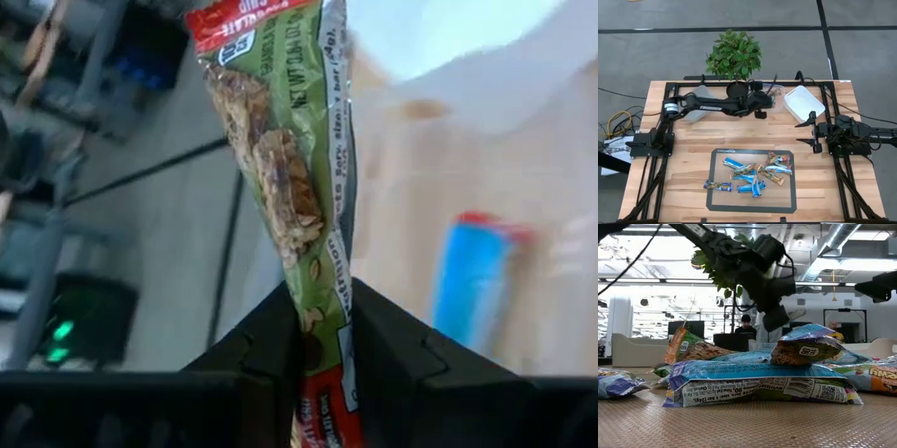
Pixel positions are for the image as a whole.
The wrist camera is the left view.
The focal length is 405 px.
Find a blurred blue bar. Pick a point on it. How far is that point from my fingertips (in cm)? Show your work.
Where the fingertips would meet: pixel (323, 299), depth: about 11.0 cm
Blurred blue bar: pixel (476, 280), depth: about 17.5 cm
Forward = object depth - fingertip depth = 17.5 - 11.0 = 6.5 cm
Right of the fingertips: about 7.3 cm
Down from the fingertips: about 0.4 cm
Total distance = sqrt(forward^2 + right^2 + down^2) = sqrt(6.5^2 + 7.3^2 + 0.4^2) = 9.8 cm
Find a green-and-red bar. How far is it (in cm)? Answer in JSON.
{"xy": [283, 162], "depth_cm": 8.4}
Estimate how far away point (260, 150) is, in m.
0.09
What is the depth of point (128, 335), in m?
2.55
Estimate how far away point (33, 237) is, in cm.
266.6
